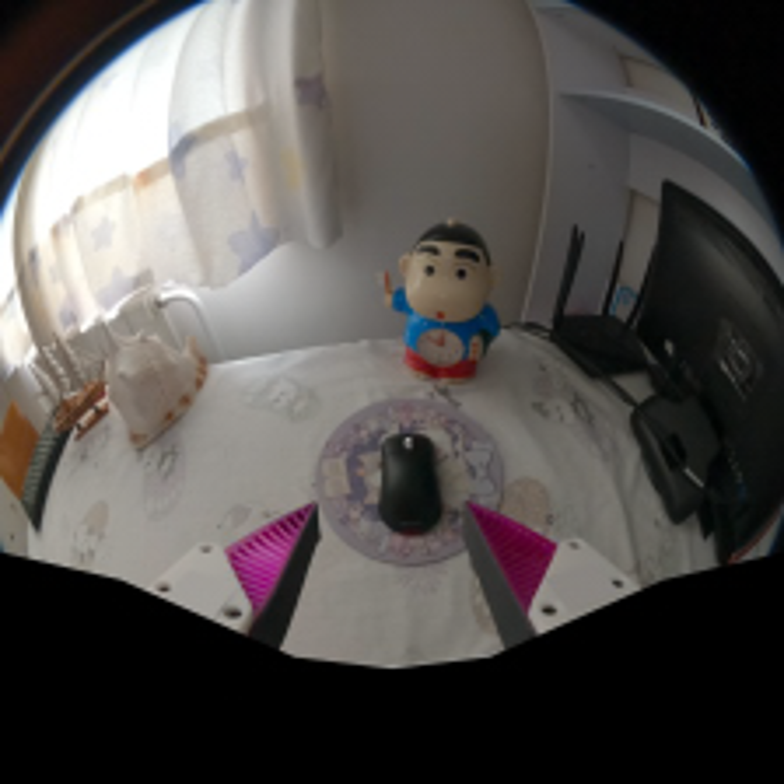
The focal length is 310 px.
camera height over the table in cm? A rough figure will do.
Around 33 cm.

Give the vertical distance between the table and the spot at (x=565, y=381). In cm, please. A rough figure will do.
Around 0 cm.

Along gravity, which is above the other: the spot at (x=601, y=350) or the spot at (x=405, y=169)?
The spot at (x=405, y=169).

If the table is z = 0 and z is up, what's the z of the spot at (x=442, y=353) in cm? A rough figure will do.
Around 5 cm.

